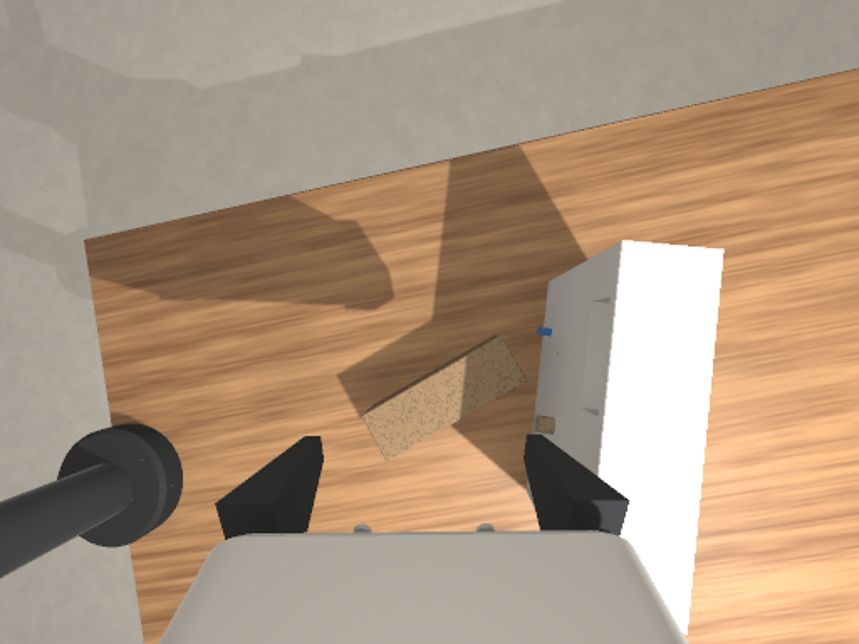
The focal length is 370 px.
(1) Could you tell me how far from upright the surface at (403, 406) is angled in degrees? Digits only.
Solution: 90
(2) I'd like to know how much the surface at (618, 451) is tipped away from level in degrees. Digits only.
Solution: 0
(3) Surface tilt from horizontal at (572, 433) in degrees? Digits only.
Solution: 90
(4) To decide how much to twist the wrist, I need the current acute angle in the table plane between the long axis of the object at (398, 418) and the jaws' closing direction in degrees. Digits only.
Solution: 30
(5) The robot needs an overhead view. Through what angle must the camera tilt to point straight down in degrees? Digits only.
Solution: 4
